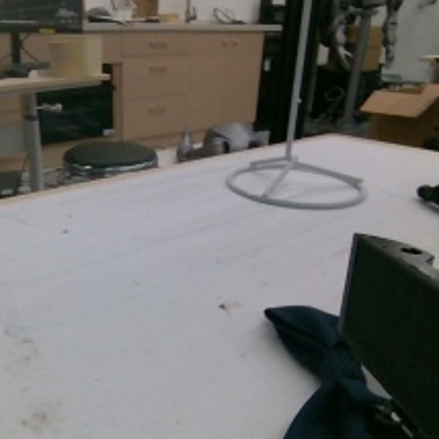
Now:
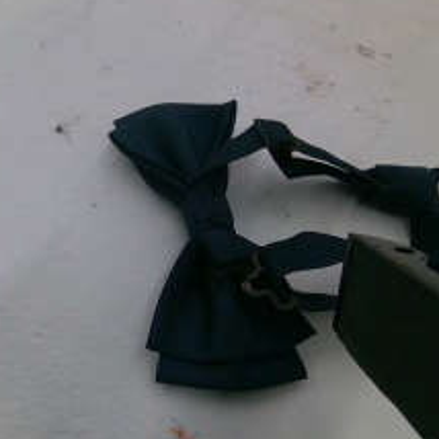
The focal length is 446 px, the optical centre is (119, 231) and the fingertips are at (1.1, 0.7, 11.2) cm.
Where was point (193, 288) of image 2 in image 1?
[325, 419]
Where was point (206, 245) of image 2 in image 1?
[343, 385]
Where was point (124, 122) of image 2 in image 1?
[276, 308]
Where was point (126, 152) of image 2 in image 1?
[276, 324]
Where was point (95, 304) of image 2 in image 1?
[231, 417]
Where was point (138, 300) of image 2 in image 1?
[270, 426]
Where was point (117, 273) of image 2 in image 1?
[254, 402]
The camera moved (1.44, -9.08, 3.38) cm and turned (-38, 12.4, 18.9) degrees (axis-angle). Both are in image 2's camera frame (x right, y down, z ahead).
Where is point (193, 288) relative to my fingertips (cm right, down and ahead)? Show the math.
In image 1: (325, 419)
Lens distortion: small
With the camera's turn undone = (325, 419) rotated by (38, -12.4, -18.9) degrees = (212, 56)
Disparity in y = 56 - 288 = -232 px
Pixels from centre = 56 - 231 = -175 px
Depth = (focal length * move down - pixels from centre * move ahead) / disparity = (446 * (-9.08) - (-175) * 3.38) / (-232) = (-4049.68 - (-591.5)) / (-232) = -3458.18 / (-232) = 14.9 cm
Right of the camera = (x - centre x) * depth / focal length = (193 - 119) * 14.9 / 446 = 2.5 cm
Down from the camera = (y - centre y) * depth / focal length = (288 - 231) * 14.9 / 446 = 1.9 cm
Offset = (right, down, depth) - fingertips = (2.5, 1.9, 14.9) - (1.1, 0.7, 11.2) = (1.4, 1.2, 3.7) cm
Would closing now pinch that exact spot? no
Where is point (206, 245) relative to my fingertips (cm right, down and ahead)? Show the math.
In image 1: (343, 385)
Lens distortion: small
With the camera's turn undone = (343, 385) rotated by (38, -12.4, -18.9) degrees = (225, 18)
Disparity in y = 18 - 245 = -227 px
Pixels from centre = 18 - 231 = -213 px
Depth = (focal length * move down - pixels from centre * move ahead) / disparity = (446 * (-9.08) - (-213) * 3.38) / (-227) = (-4049.68 - (-719.94)) / (-227) = -3329.74 / (-227) = 14.7 cm
Right of the camera = (x - centre x) * depth / focal length = (206 - 119) * 14.7 / 446 = 2.9 cm
Down from the camera = (y - centre y) * depth / focal length = (245 - 231) * 14.7 / 446 = 0.5 cm
Offset = (right, down, depth) - fingertips = (2.9, 0.5, 14.7) - (1.1, 0.7, 11.2) = (1.8, -0.2, 3.5) cm
Would closing now pinch that exact spot? no
